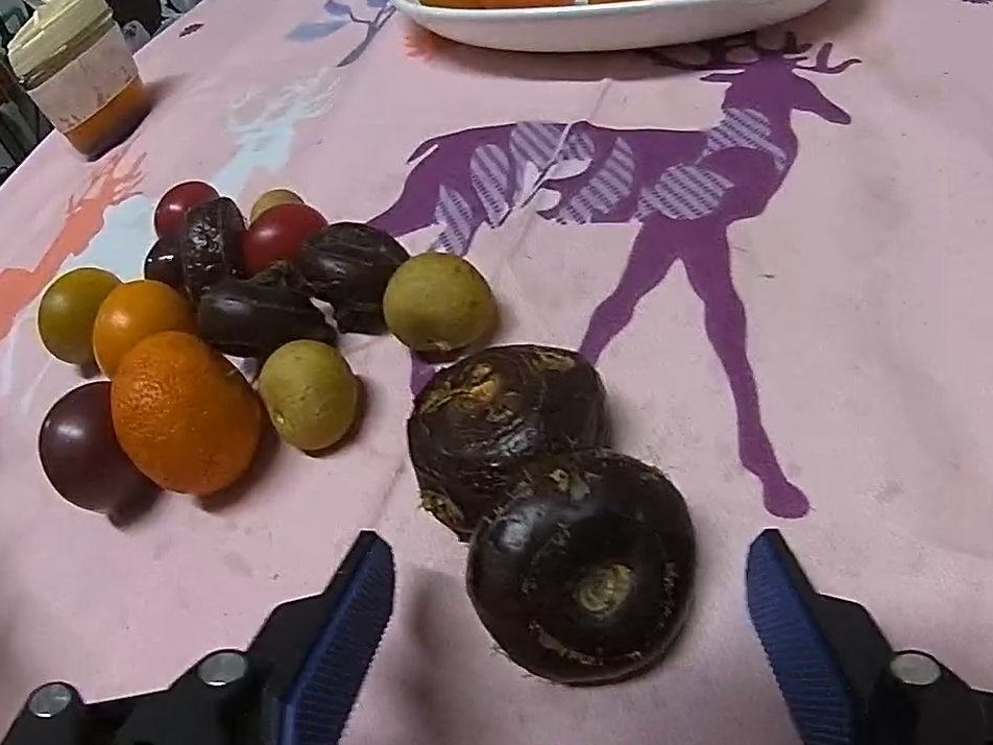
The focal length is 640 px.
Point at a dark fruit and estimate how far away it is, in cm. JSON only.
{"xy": [582, 572], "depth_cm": 10.2}
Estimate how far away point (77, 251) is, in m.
0.261
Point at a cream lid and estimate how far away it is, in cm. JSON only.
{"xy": [90, 11], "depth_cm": 28.0}
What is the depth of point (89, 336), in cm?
18.9
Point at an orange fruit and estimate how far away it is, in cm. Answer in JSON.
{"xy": [183, 412], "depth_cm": 13.2}
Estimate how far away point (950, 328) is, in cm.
14.3
